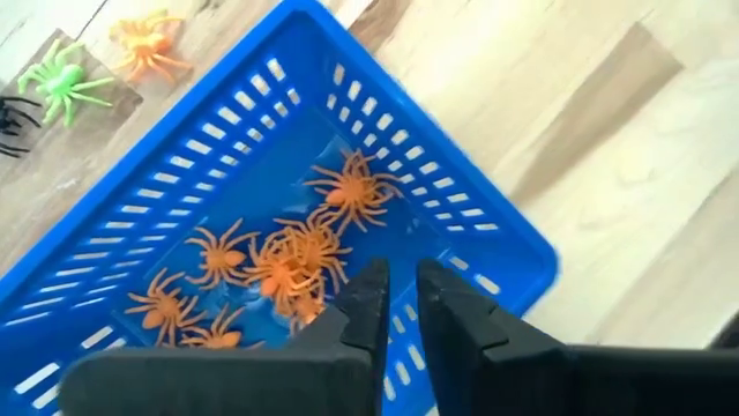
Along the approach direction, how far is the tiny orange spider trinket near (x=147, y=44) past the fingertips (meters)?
Estimated 0.069 m.
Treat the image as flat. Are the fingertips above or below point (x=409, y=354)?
The fingertips appear above point (x=409, y=354) in the image.
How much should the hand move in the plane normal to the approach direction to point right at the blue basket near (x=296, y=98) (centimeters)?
To line the gripper up with the blue basket near (x=296, y=98) in its own frame, it should move 4.0 cm to the left and 4.7 cm up.
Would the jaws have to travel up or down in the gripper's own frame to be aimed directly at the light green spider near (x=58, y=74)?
For pointing at the light green spider near (x=58, y=74), the required vertical shift in gripper coordinates is up.
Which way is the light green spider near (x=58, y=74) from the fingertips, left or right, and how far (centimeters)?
13.8 cm to the left, approximately.
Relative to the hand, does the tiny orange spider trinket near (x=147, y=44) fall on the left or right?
Easy: left.
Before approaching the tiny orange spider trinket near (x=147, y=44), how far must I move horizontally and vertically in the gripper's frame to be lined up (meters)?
It's 0.103 m to the left and 0.068 m up.
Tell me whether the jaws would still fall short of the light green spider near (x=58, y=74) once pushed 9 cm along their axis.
No.
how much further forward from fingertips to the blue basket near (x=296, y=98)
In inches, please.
Still 2.2 in.
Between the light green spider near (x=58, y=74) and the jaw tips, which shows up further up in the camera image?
In the camera image, the light green spider near (x=58, y=74) appears further up.
